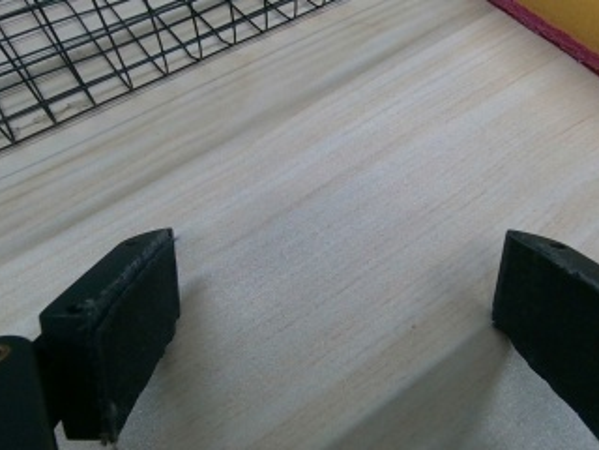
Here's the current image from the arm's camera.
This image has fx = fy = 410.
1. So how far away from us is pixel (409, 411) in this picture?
9 cm
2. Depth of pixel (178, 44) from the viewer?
15 cm
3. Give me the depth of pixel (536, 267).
8 cm
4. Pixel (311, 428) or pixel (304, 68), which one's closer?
Pixel (311, 428)
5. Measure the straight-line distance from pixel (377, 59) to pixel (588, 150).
8 cm
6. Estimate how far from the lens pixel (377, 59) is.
15 cm
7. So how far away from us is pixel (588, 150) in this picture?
13 cm
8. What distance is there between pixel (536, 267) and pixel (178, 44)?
14 cm
